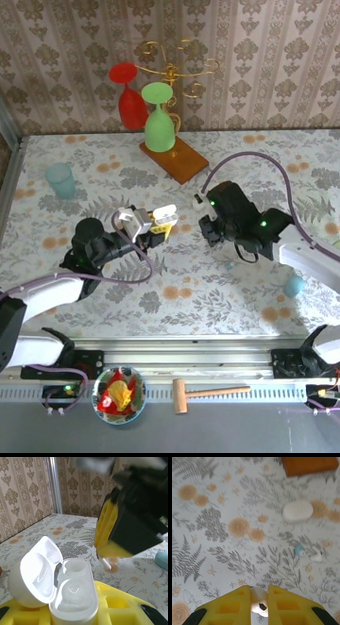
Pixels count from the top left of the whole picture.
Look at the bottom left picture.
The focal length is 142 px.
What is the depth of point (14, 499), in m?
0.627
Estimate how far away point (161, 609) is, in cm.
28.0
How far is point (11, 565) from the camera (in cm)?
44.8
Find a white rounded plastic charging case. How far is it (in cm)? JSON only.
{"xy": [72, 596], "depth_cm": 6.4}
